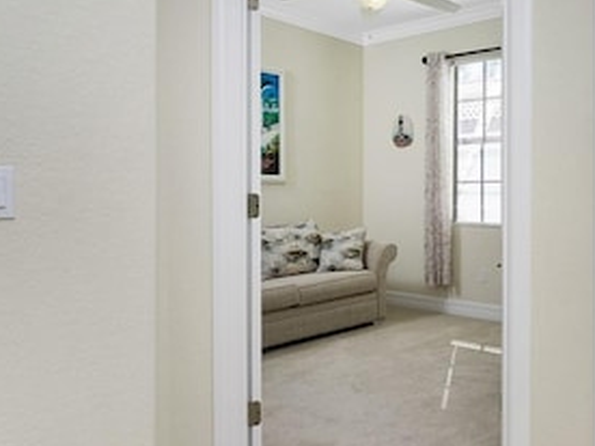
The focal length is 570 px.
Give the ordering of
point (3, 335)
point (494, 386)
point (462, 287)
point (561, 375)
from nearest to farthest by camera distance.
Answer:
point (3, 335)
point (561, 375)
point (494, 386)
point (462, 287)

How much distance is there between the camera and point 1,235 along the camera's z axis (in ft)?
4.82

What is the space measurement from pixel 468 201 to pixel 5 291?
173 inches

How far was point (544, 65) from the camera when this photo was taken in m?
1.82

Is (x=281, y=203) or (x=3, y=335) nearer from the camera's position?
(x=3, y=335)

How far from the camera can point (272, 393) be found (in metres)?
3.50

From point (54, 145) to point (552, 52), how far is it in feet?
4.90

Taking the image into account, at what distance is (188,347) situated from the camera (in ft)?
6.74

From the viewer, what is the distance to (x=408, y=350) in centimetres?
419

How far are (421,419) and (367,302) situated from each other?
6.89 ft

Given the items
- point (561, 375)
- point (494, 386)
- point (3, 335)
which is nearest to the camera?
point (3, 335)

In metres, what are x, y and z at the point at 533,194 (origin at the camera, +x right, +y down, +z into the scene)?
(0.84, -0.10, 1.88)

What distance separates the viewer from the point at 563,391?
5.99 feet

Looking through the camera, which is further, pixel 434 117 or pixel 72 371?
pixel 434 117

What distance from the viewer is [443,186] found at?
5277 millimetres

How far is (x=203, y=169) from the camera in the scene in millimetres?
2014

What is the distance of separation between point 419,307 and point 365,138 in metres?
1.88

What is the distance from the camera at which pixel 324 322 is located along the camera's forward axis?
465 centimetres

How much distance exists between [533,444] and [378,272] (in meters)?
3.15

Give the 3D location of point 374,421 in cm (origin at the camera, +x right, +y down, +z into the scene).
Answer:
(41, 100, 292)

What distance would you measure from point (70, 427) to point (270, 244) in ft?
11.2

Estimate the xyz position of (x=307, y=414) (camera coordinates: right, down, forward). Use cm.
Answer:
(9, 100, 310)

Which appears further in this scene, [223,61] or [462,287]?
[462,287]
